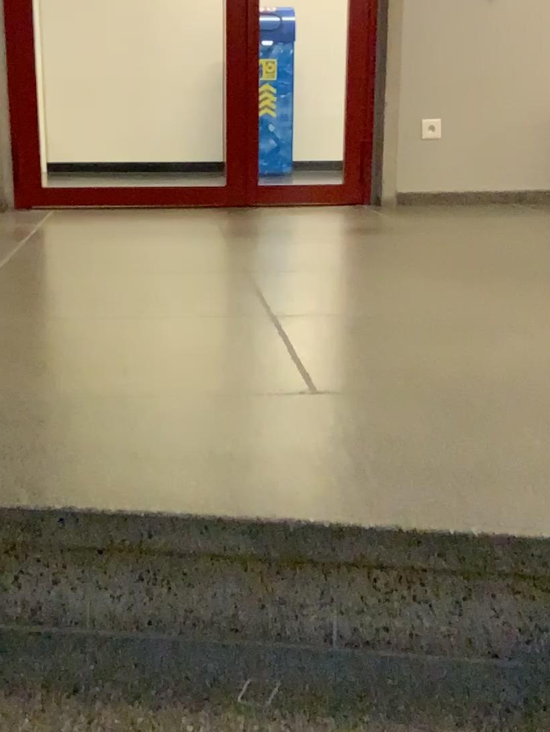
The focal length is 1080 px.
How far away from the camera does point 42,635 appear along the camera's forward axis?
4.25 ft

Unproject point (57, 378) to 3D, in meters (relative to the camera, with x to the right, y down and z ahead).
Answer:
(-0.37, 0.02, 1.83)

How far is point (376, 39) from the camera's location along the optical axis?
488 cm

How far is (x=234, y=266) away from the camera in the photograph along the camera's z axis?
3.10m

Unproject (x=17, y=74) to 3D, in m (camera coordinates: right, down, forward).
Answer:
(-1.16, -1.32, 4.81)

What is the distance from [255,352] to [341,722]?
0.98 meters

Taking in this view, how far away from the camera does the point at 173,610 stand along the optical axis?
1.30 meters

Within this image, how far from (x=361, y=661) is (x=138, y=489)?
0.34m

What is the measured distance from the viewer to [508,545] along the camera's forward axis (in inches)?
48.5

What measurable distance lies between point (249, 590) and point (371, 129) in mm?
3924

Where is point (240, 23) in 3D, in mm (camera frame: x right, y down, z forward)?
(-159, -1548, 4879)

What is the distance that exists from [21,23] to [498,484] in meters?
4.06

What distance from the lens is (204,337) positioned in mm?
2157

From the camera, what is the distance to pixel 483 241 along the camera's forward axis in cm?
374

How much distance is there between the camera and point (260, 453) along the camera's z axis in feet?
4.78

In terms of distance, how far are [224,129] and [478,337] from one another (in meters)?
3.05

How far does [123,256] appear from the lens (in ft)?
10.8
